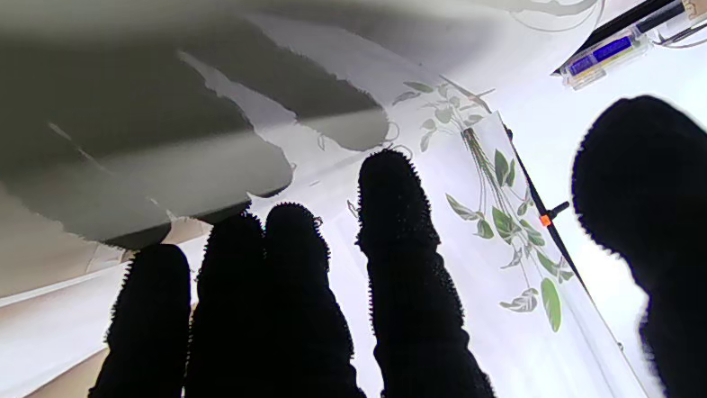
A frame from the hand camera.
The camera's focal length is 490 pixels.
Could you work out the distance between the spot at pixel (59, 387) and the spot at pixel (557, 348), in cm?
The real-world distance between the spot at pixel (59, 387) and the spot at pixel (557, 348) is approximately 94.0 cm.
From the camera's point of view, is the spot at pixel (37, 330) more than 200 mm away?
yes
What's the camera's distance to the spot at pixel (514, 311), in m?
The range from the camera to the spot at pixel (514, 311) is 0.986 m.
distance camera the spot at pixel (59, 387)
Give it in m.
The distance from the camera to the spot at pixel (59, 387) is 0.347 m.
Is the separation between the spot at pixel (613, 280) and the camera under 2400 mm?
yes
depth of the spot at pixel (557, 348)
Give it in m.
The range from the camera to the spot at pixel (557, 348) is 1.030 m.
